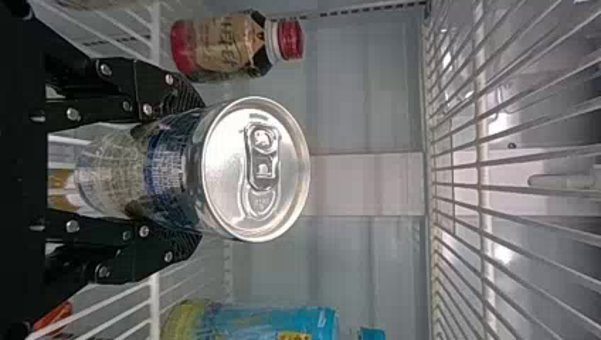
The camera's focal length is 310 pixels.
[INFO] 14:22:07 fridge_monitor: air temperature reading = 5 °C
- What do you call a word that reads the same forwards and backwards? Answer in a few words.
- A palindrome
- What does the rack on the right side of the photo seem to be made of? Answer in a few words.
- White-coated metal wire
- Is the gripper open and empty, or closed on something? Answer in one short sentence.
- The gripper is closed around a drink can.
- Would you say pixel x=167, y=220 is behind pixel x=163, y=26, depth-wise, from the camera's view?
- no
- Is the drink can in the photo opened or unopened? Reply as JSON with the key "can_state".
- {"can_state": "unopened"}
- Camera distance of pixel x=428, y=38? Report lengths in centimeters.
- 39.1 cm
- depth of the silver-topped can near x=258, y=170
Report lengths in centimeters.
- 11.5 cm
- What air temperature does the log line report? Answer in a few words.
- 5 °C
